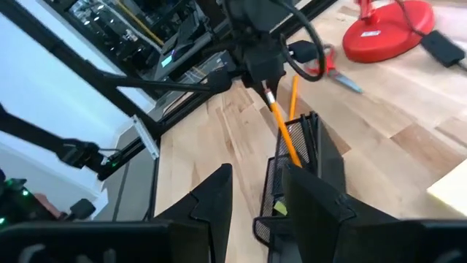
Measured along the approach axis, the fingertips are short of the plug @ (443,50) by 265 millimetres.
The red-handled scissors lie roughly 432 millimetres from the fingertips.
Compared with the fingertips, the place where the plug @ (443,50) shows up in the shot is higher.
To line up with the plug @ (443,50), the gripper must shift right.
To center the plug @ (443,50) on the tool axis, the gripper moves 286 millimetres to the right and 47 millimetres up.
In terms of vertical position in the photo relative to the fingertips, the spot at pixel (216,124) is further up.
